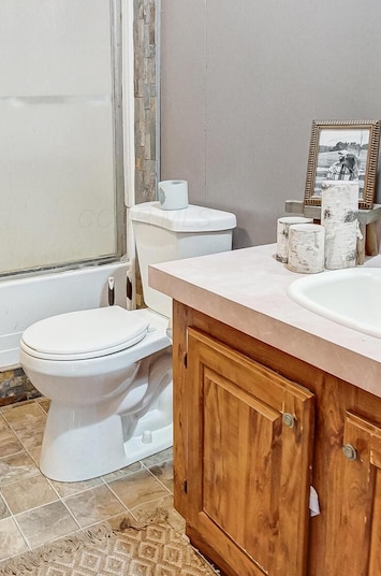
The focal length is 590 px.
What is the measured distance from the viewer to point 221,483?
4.72ft

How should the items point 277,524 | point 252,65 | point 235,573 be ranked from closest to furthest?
point 277,524, point 235,573, point 252,65

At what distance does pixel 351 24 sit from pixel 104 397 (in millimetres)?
1353

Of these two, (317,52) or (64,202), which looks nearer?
(317,52)

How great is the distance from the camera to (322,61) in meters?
1.63

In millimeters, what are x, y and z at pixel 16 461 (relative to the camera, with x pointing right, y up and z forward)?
(-626, -614, 2151)

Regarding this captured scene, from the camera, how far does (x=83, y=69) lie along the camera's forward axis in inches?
98.1

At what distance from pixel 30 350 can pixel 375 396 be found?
1.20m

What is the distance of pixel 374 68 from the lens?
4.91 feet

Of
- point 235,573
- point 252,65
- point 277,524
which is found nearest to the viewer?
point 277,524

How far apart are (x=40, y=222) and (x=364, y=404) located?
187cm

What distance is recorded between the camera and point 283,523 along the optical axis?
124 centimetres

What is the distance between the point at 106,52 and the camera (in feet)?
8.27

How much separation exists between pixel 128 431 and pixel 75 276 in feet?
2.59

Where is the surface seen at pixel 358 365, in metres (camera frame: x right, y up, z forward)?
(0.26, -0.12, 0.97)

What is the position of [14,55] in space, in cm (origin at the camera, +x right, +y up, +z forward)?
(-74, 97, 232)

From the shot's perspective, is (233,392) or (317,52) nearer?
(233,392)

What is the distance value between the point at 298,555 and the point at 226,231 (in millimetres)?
1077

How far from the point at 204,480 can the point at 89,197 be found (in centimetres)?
153

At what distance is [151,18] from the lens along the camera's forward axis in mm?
2270

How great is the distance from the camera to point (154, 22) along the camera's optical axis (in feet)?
7.43

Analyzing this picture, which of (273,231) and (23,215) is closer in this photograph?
(273,231)

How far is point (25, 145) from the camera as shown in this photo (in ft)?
8.00
